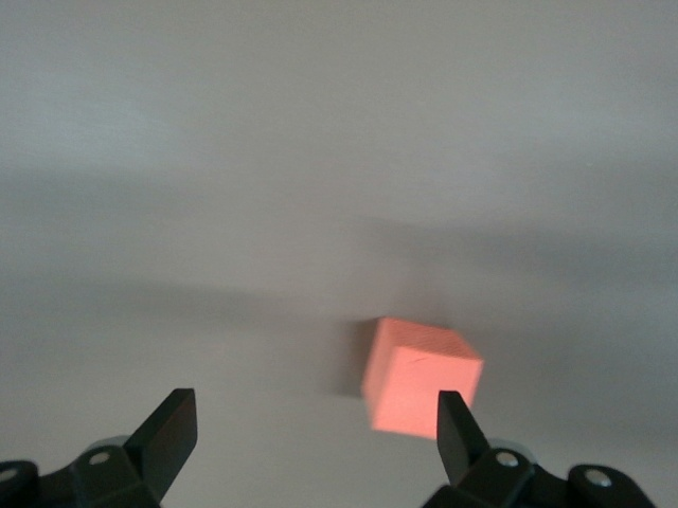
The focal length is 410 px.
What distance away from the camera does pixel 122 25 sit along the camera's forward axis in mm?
272

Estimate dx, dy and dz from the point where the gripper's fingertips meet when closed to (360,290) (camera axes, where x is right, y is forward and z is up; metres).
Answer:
(0.024, 0.150, 0.038)

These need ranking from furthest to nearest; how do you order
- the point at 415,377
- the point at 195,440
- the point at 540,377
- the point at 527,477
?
the point at 540,377, the point at 415,377, the point at 195,440, the point at 527,477

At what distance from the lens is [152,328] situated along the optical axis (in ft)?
1.019

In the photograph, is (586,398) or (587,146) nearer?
(587,146)

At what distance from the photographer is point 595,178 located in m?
0.309

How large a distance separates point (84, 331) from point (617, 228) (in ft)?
1.367

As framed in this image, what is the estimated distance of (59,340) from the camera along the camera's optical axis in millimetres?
308

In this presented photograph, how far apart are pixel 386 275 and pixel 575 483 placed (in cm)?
22.3

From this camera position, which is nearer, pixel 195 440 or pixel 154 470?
pixel 154 470

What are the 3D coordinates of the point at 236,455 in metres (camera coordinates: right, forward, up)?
(-0.086, 0.334, -0.161)

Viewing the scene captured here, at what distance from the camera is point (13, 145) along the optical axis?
0.924ft

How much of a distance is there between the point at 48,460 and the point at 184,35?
34.1cm

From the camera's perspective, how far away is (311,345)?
32.0cm

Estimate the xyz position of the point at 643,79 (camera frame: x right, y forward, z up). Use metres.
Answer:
(0.220, 0.297, 0.130)

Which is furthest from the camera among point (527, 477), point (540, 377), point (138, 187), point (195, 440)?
point (540, 377)

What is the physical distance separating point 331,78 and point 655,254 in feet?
0.938

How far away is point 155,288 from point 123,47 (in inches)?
6.62

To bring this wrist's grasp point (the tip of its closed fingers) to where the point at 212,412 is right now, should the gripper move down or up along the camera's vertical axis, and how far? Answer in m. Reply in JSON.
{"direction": "down", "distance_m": 0.060}

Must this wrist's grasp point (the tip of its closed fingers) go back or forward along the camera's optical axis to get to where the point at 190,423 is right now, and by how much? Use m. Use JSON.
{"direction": "back", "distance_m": 0.018}

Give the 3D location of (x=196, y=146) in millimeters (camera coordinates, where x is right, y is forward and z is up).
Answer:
(-103, 288, 79)

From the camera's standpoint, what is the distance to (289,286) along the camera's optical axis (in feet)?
1.019

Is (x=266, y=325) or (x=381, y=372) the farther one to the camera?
(x=266, y=325)

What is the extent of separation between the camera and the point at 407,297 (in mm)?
318

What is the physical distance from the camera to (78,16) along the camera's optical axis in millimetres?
269

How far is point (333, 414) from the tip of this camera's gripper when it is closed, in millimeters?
180

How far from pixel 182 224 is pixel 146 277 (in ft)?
0.160
